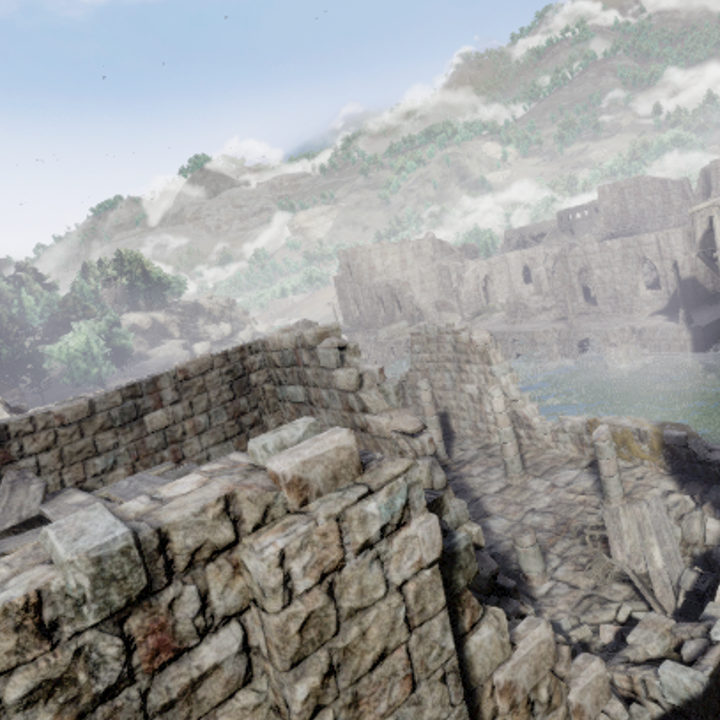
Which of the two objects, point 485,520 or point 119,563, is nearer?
point 119,563

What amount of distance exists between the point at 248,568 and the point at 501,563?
1254 centimetres

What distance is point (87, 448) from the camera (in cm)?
1239

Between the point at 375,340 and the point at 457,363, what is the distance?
2038 inches

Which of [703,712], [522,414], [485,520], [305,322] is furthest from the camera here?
[522,414]

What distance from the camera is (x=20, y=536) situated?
796 centimetres

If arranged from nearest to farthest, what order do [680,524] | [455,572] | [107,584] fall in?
[107,584] < [455,572] < [680,524]

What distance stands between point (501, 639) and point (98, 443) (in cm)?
983

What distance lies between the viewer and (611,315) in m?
48.6

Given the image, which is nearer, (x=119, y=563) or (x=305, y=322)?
(x=119, y=563)

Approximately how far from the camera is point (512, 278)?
74.7 m

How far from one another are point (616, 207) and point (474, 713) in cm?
7276

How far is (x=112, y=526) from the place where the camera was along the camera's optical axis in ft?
11.7

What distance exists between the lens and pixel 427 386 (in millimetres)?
21348

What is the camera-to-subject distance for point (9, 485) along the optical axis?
10519 millimetres

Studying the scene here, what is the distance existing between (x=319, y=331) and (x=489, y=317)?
5619 centimetres

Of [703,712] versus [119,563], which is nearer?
[119,563]

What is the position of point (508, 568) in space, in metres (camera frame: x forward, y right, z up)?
(14.57, 3.77, -5.09)

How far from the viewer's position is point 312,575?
3.77 m

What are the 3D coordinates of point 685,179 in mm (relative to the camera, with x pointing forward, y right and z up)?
(59064, 37286, 20543)

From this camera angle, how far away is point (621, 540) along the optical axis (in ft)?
44.1

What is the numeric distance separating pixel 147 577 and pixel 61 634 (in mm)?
440

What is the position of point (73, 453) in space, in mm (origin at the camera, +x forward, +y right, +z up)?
(12258, -5588, -1746)
